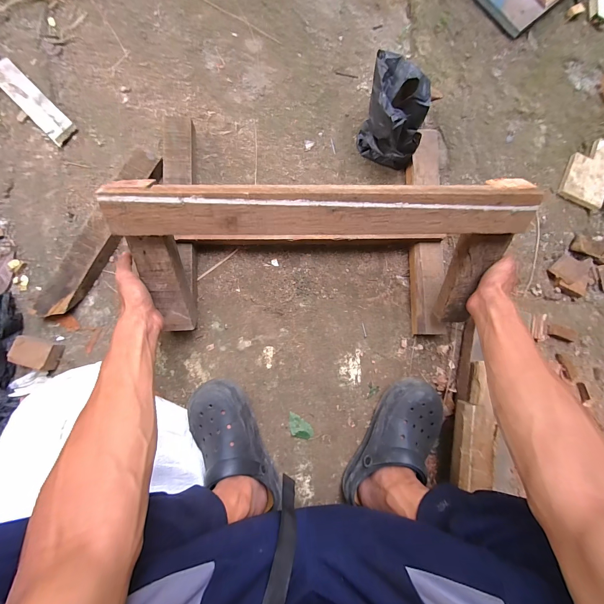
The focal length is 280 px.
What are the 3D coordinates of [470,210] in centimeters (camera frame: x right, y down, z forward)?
(22.5, -12.2, 37.4)

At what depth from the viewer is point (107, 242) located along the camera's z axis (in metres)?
0.572

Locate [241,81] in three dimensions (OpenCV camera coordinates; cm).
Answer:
(-14.1, -51.7, 65.7)

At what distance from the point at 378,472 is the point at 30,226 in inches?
34.13

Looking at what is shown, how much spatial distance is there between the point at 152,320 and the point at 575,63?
1.114 m

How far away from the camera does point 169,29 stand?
25.77 inches

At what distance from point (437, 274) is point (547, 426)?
0.349m

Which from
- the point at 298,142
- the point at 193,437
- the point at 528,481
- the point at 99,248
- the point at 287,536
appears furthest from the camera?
the point at 298,142

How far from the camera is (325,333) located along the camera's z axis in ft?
1.968

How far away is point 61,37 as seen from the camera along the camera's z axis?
2.099ft

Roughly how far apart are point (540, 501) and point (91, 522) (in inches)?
15.65

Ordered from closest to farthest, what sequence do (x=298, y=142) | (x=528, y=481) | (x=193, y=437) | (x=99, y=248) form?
1. (x=528, y=481)
2. (x=193, y=437)
3. (x=99, y=248)
4. (x=298, y=142)

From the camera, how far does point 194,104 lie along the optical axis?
2.107 ft

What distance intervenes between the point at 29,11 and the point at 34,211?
18.23 inches

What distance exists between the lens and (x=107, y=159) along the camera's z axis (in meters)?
0.623

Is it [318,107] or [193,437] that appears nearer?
[193,437]

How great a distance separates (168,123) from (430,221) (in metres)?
0.580

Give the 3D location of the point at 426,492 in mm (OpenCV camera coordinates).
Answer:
(194, 297, 437)

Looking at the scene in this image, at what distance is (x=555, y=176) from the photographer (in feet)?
2.147

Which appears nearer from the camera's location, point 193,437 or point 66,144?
point 193,437

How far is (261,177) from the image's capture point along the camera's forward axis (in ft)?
2.073

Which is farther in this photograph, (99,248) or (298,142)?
(298,142)

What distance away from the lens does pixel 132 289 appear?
15.74 inches
